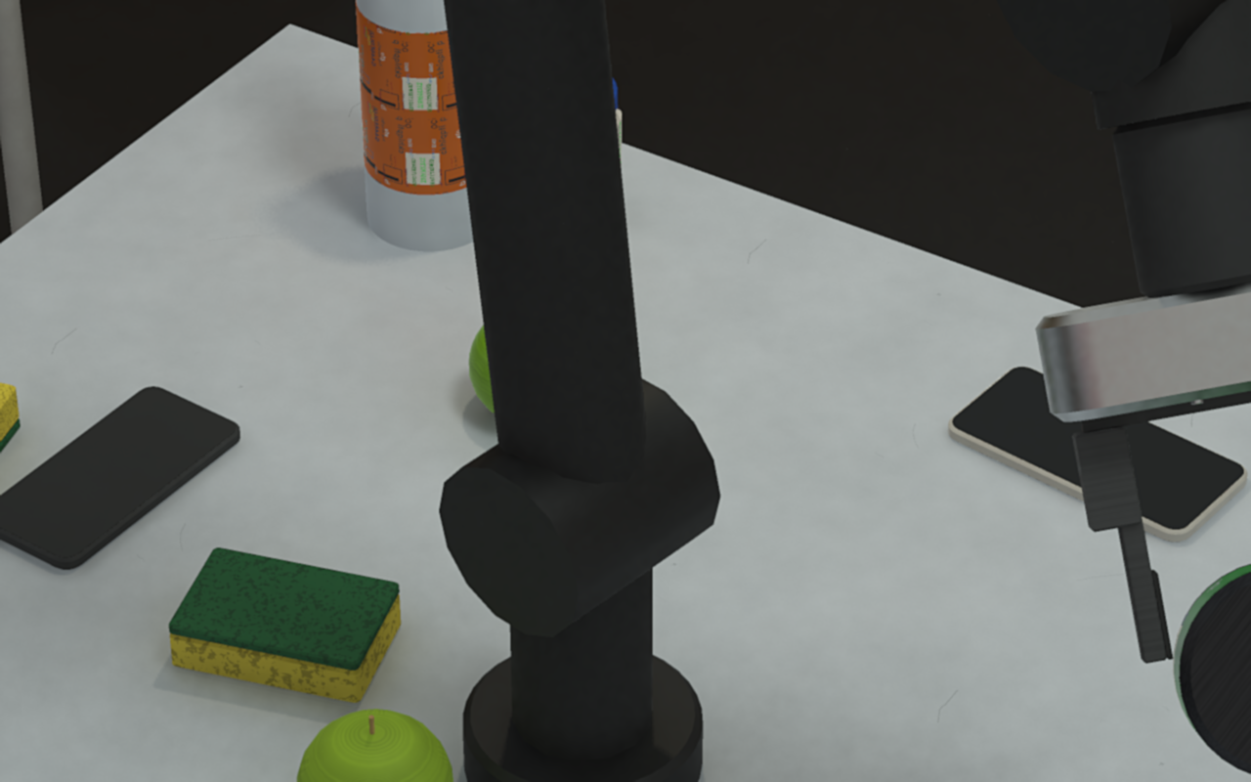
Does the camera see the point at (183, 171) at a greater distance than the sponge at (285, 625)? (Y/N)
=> Y
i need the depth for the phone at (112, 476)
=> 214 cm
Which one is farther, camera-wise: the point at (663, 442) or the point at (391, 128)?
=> the point at (391, 128)
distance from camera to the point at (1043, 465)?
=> 214 cm
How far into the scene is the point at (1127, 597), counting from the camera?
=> 207 cm
